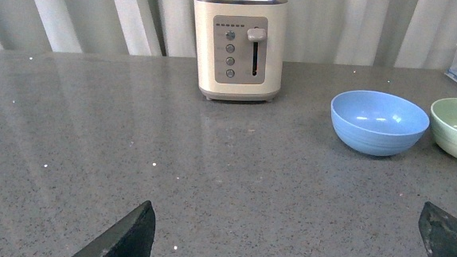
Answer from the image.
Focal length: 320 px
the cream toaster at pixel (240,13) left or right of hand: left
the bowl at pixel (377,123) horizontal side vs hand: right
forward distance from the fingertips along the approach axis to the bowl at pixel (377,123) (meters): 0.375
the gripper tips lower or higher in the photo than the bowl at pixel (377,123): lower
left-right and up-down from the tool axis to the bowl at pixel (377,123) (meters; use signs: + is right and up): (0.187, -0.151)
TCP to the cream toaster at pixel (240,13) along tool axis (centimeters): 44.3
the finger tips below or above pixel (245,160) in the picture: below
